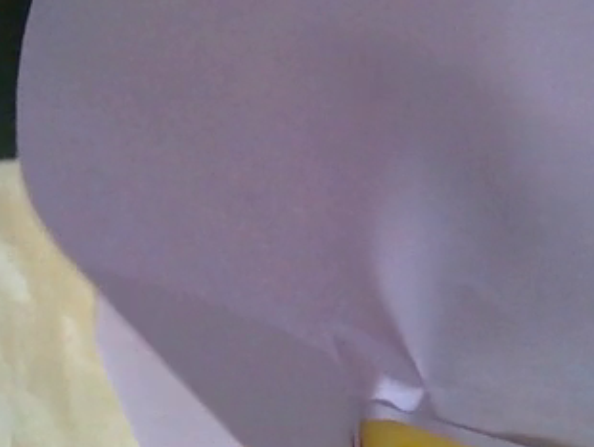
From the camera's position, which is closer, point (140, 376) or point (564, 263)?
point (564, 263)

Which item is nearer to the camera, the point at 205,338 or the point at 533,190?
the point at 533,190

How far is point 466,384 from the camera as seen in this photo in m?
0.100

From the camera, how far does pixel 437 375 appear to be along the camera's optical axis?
102 millimetres

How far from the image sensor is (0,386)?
0.487 ft

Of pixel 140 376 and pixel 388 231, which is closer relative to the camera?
pixel 388 231

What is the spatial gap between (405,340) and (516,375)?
0.63 inches

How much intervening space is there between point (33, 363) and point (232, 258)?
0.160 ft

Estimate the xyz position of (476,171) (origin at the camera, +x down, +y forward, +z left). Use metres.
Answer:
(-0.007, 0.102, -0.025)

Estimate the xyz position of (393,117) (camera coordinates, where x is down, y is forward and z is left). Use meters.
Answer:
(-0.015, 0.108, -0.014)

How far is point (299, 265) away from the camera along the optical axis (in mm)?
116

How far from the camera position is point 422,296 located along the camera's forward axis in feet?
0.342

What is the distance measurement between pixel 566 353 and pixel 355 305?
30 mm

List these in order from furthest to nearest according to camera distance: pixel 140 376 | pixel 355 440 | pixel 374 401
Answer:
pixel 140 376, pixel 374 401, pixel 355 440

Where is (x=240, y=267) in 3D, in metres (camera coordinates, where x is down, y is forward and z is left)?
(0.007, 0.121, 0.009)

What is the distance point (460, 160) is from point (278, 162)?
0.099ft

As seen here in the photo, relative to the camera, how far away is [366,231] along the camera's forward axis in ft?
0.360

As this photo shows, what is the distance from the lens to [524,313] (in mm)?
97

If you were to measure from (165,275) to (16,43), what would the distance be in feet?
0.164

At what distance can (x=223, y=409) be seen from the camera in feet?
0.387

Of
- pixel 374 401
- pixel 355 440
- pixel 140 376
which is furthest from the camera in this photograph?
pixel 140 376

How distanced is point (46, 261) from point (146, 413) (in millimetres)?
36

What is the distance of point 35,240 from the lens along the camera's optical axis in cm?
14.6
